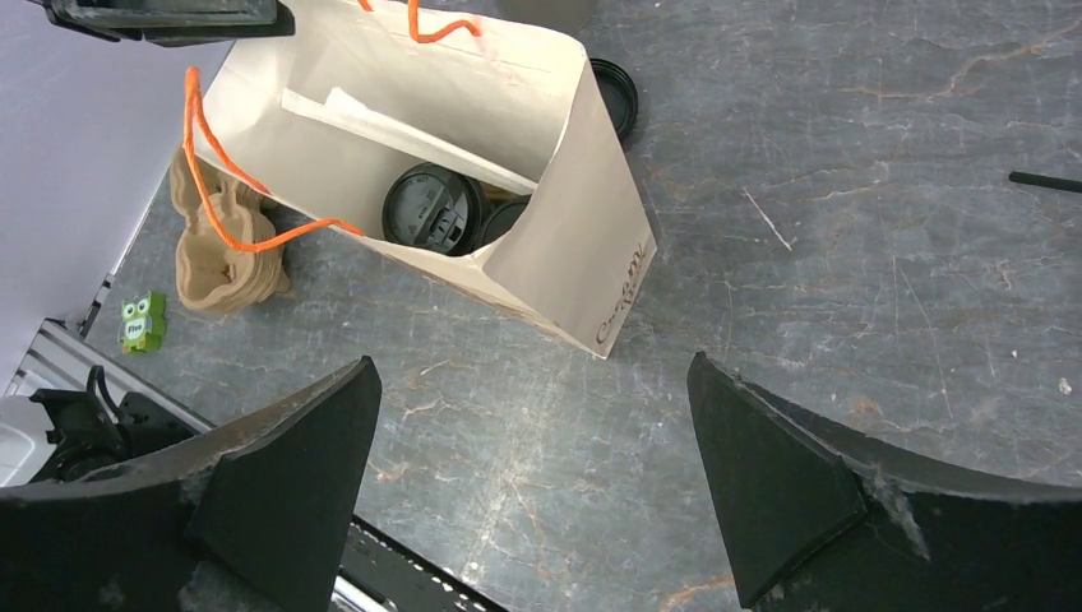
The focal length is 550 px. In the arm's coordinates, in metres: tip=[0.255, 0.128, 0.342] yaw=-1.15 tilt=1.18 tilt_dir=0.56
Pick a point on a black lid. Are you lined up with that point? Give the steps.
Black lid: pixel (614, 79)
Spot straight below the gripper: (663, 431)
Gap right in the picture ≈ -0.024 m
Gap up in the picture ≈ 0.326 m
Picture right, in the arm's axes = (cos(yaw), sin(yaw)) = (cos(-1.15), sin(-1.15)) = (0.408, -0.913)
Picture up, in the arm's axes = (-sin(yaw), cos(yaw)) = (0.913, 0.408)
Move = gap right × picture right + gap up × picture up = -0.024 × (0.408, -0.913) + 0.326 × (0.913, 0.408) = (0.288, 0.155) m
Target = tip + move = (0.255, 0.128) + (0.288, 0.155) = (0.543, 0.283) m
Distance to move = √(0.288² + 0.155²) = 0.327 m
Lined up (within 0.02 m)? 0.327 ≥ 0.02, so no
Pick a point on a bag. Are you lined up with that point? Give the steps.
Bag: pixel (490, 94)
Spot straight below the gripper: (663, 431)
Gap right in the picture ≈ -0.073 m
Gap up in the picture ≈ 0.196 m
Picture right, in the arm's axes = (cos(yaw), sin(yaw)) = (cos(-1.15), sin(-1.15)) = (0.408, -0.913)
Picture up, in the arm's axes = (-sin(yaw), cos(yaw)) = (0.913, 0.408)
Move = gap right × picture right + gap up × picture up = -0.073 × (0.408, -0.913) + 0.196 × (0.913, 0.408) = (0.149, 0.147) m
Target = tip + move = (0.255, 0.128) + (0.149, 0.147) = (0.404, 0.275) m
Distance to move = √(0.149² + 0.147²) = 0.209 m
Lined up (within 0.02 m)? 0.209 ≥ 0.02, so no
